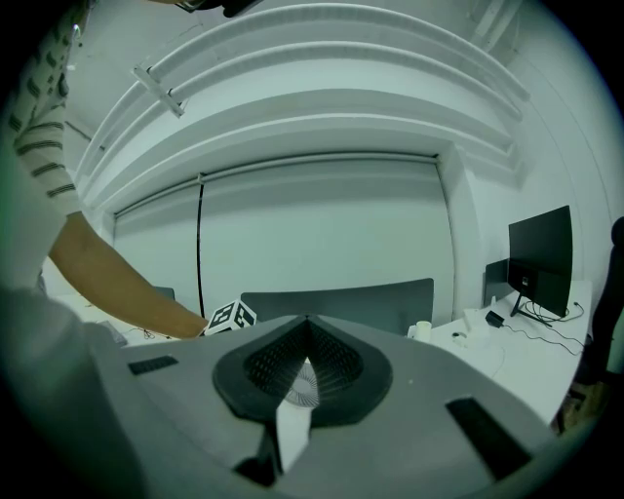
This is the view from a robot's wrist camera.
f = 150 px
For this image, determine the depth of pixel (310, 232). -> around 82.4 cm
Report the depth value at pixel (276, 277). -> around 81.7 cm
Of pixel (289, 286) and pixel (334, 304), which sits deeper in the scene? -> pixel (289, 286)
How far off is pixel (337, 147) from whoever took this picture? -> around 81.3 cm
